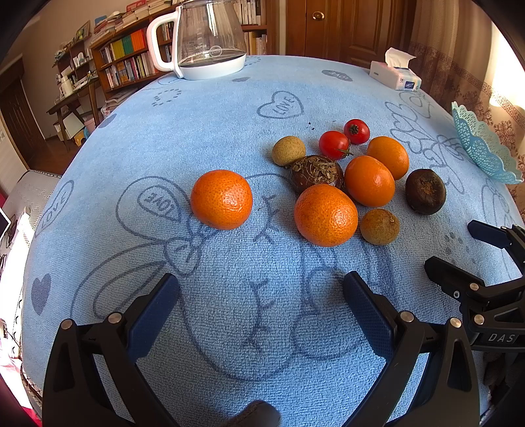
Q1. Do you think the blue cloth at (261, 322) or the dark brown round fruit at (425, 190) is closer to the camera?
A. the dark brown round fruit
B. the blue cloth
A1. B.

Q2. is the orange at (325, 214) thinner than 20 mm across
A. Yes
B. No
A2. B.

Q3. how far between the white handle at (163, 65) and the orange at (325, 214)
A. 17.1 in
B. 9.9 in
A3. A.

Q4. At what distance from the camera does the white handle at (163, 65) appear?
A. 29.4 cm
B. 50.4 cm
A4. A.

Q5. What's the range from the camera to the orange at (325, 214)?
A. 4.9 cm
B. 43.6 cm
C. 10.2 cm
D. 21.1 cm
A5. C.

